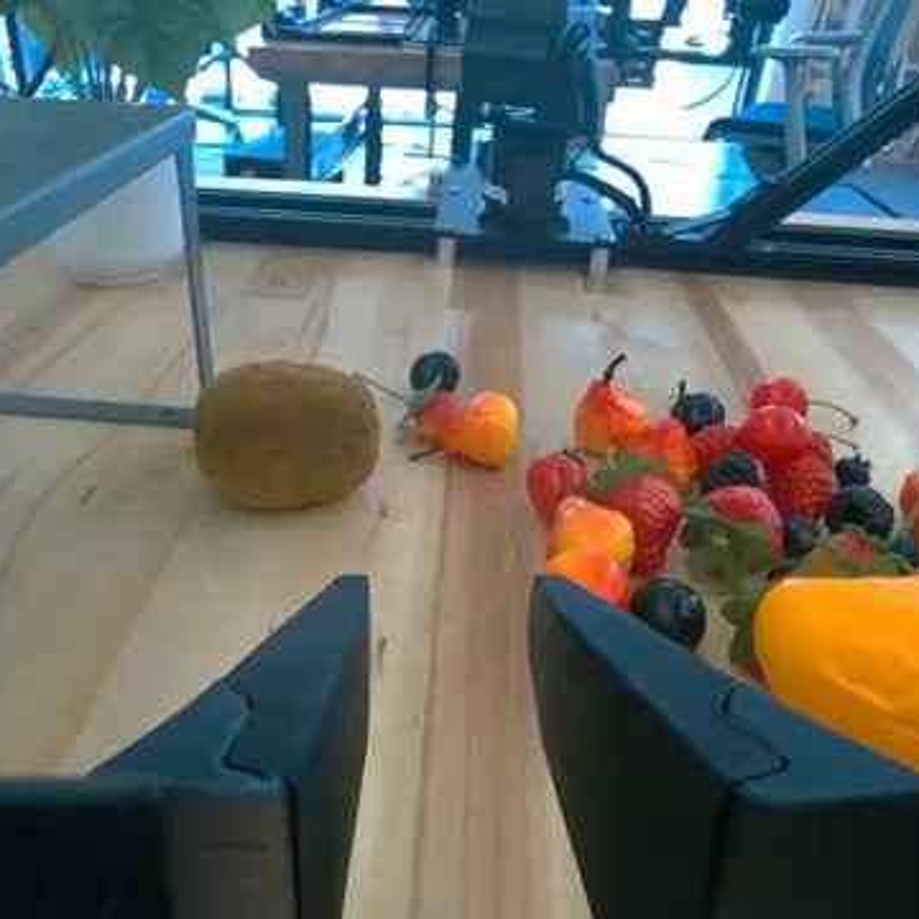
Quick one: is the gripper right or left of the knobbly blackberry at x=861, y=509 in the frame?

left

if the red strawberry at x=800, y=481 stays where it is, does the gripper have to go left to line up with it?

No.

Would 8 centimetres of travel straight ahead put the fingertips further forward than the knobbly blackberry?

No.

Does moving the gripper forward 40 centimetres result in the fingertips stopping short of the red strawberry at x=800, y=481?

No.

